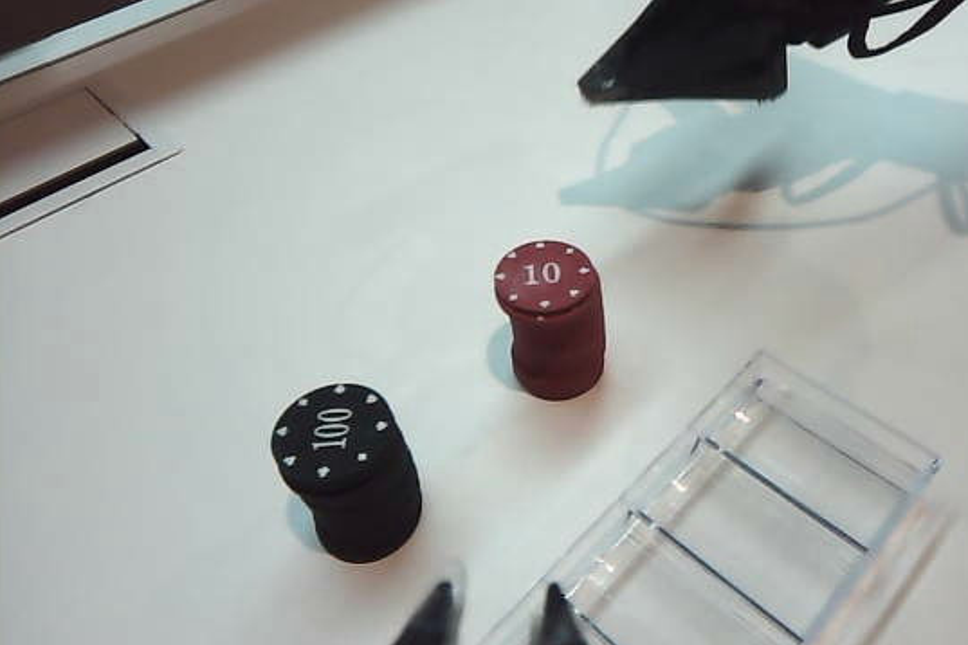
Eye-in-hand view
Please work out how wide the dark-red chip is.
Around 3.6 centimetres, I'd say.
how long is the thing, the dark-red chip
close to 6.5 centimetres
